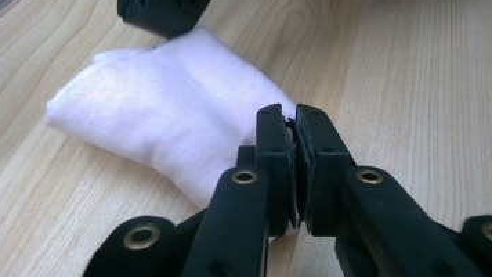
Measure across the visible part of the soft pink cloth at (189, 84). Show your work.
True size ≈ 5.6 cm
Edge pixels: (132, 158), (222, 44)
Size in pixels = √((222 - 132)² + (158 - 44)²) = 145 px
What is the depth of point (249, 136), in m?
0.098
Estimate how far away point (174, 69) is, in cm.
11.1
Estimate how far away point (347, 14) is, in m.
0.171
